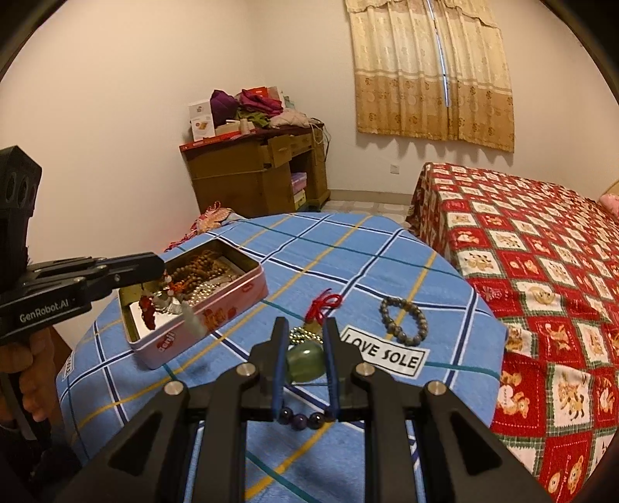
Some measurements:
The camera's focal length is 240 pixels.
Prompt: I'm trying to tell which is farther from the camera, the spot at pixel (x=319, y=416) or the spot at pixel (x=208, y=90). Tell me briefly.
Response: The spot at pixel (x=208, y=90).

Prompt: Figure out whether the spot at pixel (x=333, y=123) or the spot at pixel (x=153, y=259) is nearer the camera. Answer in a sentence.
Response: The spot at pixel (x=153, y=259) is closer.

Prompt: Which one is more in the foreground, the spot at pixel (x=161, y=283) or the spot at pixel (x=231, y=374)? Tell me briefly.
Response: Should be the spot at pixel (x=231, y=374).

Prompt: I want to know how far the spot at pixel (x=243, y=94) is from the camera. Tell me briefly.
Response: Around 54 inches.

